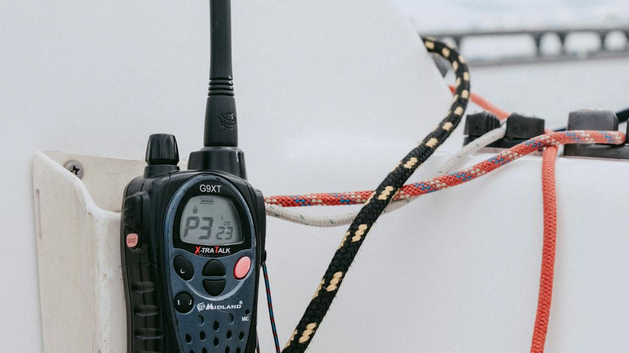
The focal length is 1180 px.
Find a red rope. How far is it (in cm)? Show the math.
Location: (455, 175)
Opposite edges: (268, 203), (621, 133)
Size in the image = √((621 − 268)² + (203 − 133)²) = 360 px
Physical size ≈ 18.6 cm
Depth = focal length × physical size ÷ size in the image = 1180 × 18.6 ÷ 360 = 61.0 cm
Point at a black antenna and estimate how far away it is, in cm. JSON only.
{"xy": [219, 55], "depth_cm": 56.4}
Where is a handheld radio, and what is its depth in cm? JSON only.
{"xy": [198, 239], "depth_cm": 52.2}
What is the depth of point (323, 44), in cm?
71.9
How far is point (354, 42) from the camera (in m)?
0.743
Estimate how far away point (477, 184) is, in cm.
61.5
